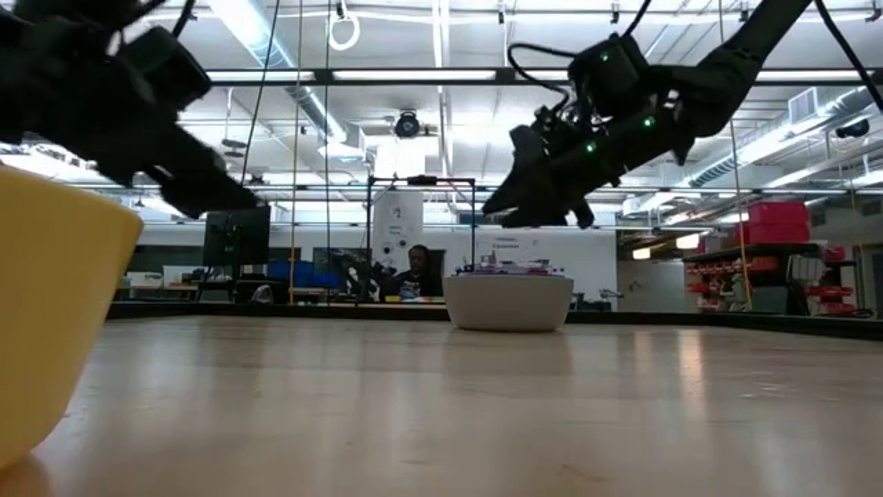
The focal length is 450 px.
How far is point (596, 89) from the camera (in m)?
0.47
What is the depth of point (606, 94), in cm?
46.2
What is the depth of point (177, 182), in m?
0.37
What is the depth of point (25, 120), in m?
0.31
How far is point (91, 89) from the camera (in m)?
0.26
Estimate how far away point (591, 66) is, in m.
0.47
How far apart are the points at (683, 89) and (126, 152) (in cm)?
45.8
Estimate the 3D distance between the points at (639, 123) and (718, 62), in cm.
8.6
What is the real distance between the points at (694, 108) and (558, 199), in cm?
16.7
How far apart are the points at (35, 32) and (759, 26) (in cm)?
56.3
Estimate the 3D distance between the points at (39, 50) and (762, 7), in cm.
56.8
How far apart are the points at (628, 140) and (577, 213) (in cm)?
14.2
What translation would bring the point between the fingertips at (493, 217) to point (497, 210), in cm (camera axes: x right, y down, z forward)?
0.0, -0.5, -3.7
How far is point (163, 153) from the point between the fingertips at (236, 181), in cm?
5.0
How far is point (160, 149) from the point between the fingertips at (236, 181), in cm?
5.2
